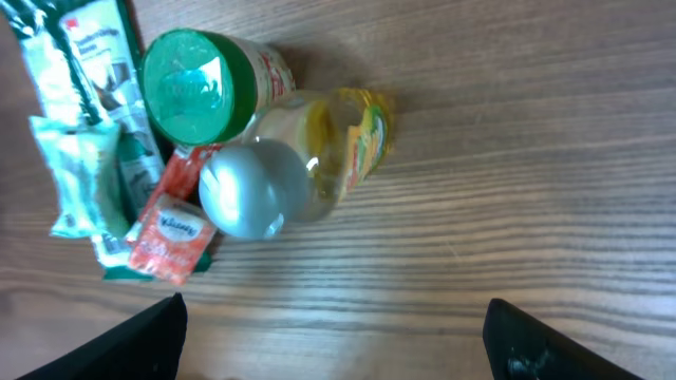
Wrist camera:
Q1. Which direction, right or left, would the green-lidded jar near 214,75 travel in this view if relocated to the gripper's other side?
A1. right

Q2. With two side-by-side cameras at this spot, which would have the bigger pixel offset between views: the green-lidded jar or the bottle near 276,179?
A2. the bottle

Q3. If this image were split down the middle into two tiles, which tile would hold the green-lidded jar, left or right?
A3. left

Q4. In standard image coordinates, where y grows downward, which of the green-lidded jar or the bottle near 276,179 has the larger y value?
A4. the bottle

